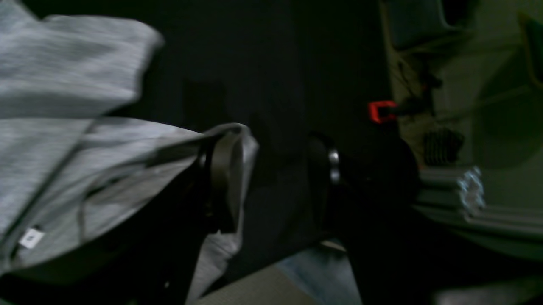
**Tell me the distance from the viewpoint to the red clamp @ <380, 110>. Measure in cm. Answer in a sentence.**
The camera is separated from the red clamp @ <380, 110> by 38.8 centimetres.

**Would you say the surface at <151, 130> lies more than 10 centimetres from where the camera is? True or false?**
True

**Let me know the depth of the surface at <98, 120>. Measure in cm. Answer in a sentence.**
Measured from the camera, the surface at <98, 120> is 20.1 centimetres away.

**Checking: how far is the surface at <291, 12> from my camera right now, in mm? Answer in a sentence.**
The depth of the surface at <291, 12> is 313 millimetres.

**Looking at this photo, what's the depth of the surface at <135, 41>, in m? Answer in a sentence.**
The surface at <135, 41> is at a depth of 0.210 metres.

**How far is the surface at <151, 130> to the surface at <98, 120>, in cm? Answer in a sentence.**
A straight line from the surface at <151, 130> to the surface at <98, 120> would be 4.3 centimetres long.

